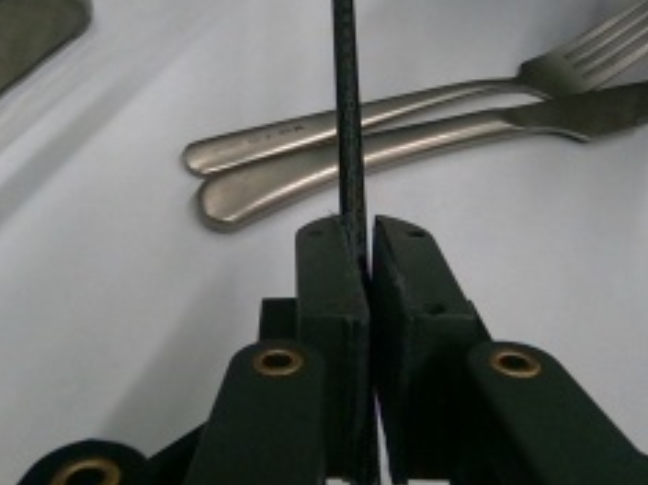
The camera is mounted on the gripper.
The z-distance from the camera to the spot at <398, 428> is 81 mm.
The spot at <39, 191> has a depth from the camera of 162 mm.
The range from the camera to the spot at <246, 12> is 220 mm.
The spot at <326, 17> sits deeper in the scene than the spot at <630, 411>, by 68 mm.
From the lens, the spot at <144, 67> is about 195 mm away.
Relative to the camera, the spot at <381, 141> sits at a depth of 190 mm.
